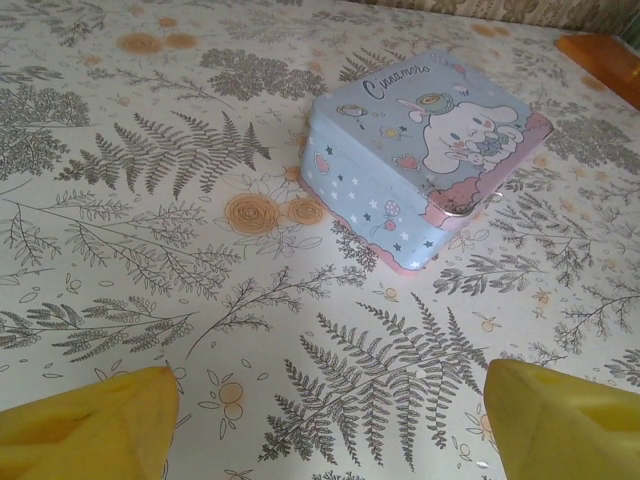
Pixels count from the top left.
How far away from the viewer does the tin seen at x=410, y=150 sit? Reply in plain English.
Close to 10.0 inches.
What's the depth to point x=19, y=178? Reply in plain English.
10.4 inches.
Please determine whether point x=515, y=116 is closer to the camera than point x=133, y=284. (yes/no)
no
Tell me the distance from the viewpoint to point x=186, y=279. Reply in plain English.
I'd say 9.8 inches.
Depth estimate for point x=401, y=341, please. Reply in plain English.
Its depth is about 10.0 inches.
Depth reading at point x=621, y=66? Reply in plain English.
Its depth is about 23.4 inches.
